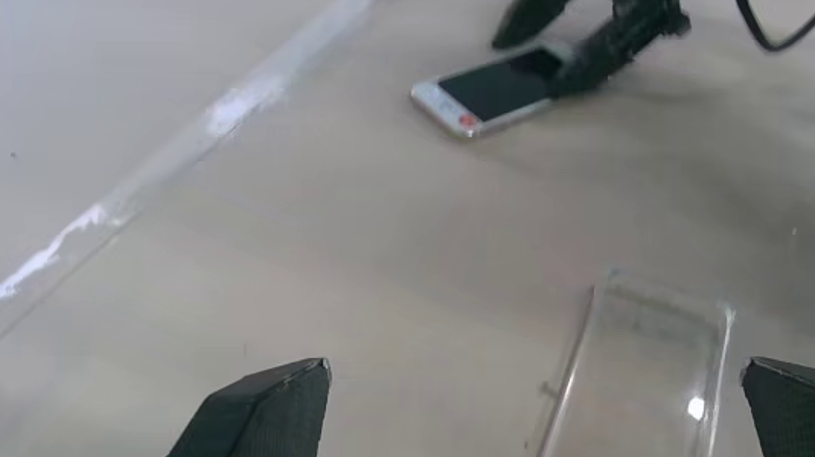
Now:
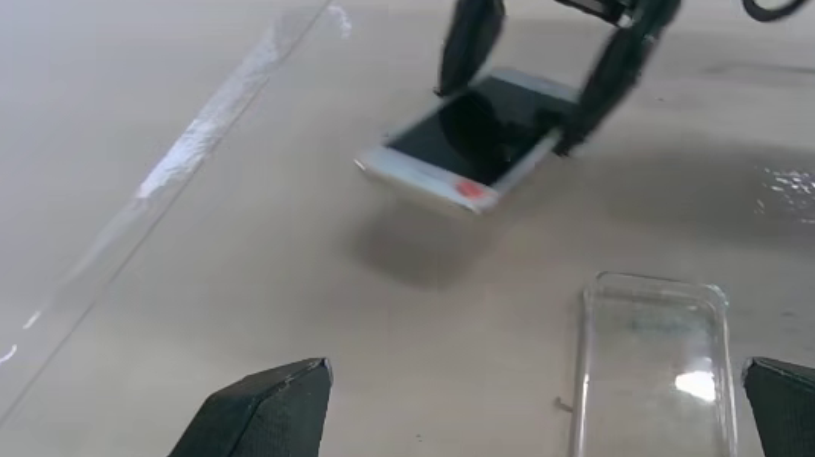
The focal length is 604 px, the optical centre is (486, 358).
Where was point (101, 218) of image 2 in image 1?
[155, 145]
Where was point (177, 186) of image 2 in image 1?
[231, 127]
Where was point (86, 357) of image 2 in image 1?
[115, 269]
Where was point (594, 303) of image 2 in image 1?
[603, 299]
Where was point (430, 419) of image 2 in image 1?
[418, 380]
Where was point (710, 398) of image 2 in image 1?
[694, 407]
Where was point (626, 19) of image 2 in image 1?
moved
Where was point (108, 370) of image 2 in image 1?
[133, 284]
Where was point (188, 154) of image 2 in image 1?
[247, 98]
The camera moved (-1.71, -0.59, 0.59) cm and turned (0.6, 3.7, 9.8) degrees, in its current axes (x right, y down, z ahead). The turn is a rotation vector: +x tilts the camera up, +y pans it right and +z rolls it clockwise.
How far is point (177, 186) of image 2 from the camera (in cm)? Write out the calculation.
In image 1: (231, 127)
Lens distortion: small
With the camera's turn undone = (231, 127) rotated by (-0.6, -3.7, -9.8) degrees = (148, 178)
Parallax in x = 148 − 177 = -29 px
Pixels from centre = 148 − 486 = -338 px
Depth = (focal length × move right − pixels from centre × move ahead) ÷ parallax = (604 × (-1.71) − (-338) × 0.59) ÷ (-29) = (-1032.84 − (-199.42)) ÷ (-29) = -833.42 ÷ (-29) = 28.7 cm
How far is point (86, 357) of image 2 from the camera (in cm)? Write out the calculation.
In image 1: (115, 269)
Lens distortion: small
With the camera's turn undone = (115, 269) rotated by (-0.6, -3.7, -9.8) degrees = (50, 342)
Parallax in x = 50 − 86 = -36 px
Pixels from centre = 50 − 486 = -436 px
Depth = (focal length × move right − pixels from centre × move ahead) ÷ parallax = (604 × (-1.71) − (-436) × 0.59) ÷ (-36) = (-1032.84 − (-257.24)) ÷ (-36) = -775.6 ÷ (-36) = 21.5 cm
